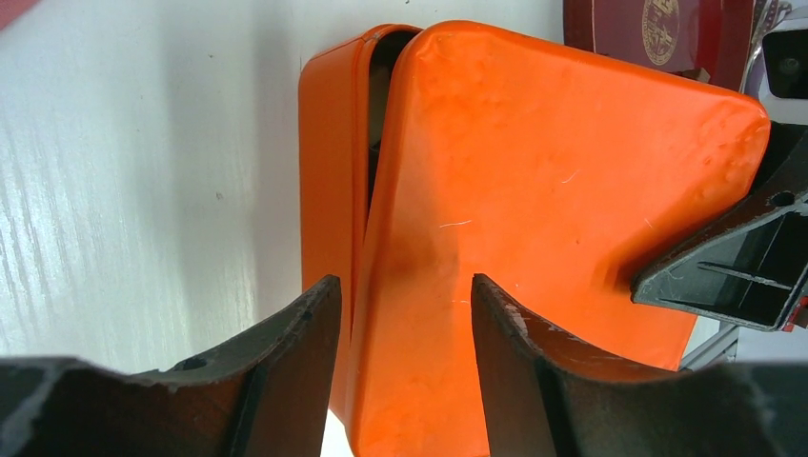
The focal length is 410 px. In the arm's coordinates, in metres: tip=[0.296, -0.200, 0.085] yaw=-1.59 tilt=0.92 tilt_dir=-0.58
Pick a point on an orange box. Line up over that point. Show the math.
Orange box: at (562, 156)
Going straight down, the gripper lands at: (404, 281)
Error right in the image ≈ 0.058 m
Error up in the image ≈ 0.045 m
Image right, in the arm's axes = (cos(yaw), sin(yaw)) = (cos(-1.59), sin(-1.59)) = (-0.019, -1.000)
Image up, in the arm's axes = (-sin(yaw), cos(yaw)) = (1.000, -0.019)
Move = error right × image right + error up × image up = 0.058 × (-0.019, -1.000) + 0.045 × (1.000, -0.019) = (0.044, -0.059) m
Goal = tip + move = (0.296, -0.200) + (0.044, -0.059) = (0.340, -0.259) m
Length of the move = √(0.044² + (-0.059)²) = 0.074 m
Lined up before the move (within 0.02 m)? 0.074 ≥ 0.02, so no
